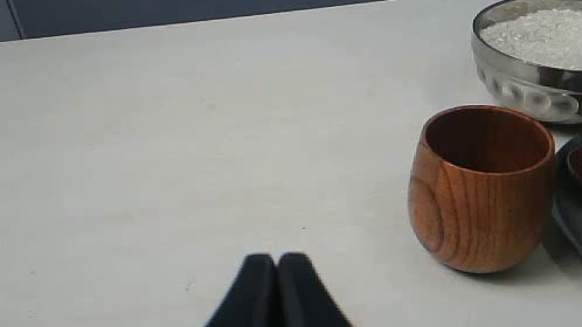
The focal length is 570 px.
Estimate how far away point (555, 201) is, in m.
0.35
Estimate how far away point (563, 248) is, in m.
0.34
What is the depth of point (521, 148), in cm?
32.5
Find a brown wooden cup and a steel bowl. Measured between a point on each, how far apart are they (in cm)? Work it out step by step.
Brown wooden cup: at (472, 187), depth ≈ 28.6 cm
Steel bowl: at (563, 95), depth ≈ 39.3 cm
Difference in the image plane ≈ 11.3 cm
Depth difference = 39.3 - 28.6 = 10.7 cm
Straight-line distance = √(difference in the image plane² + depth difference²) = √(11.3² + 10.7²) = 15.6 cm
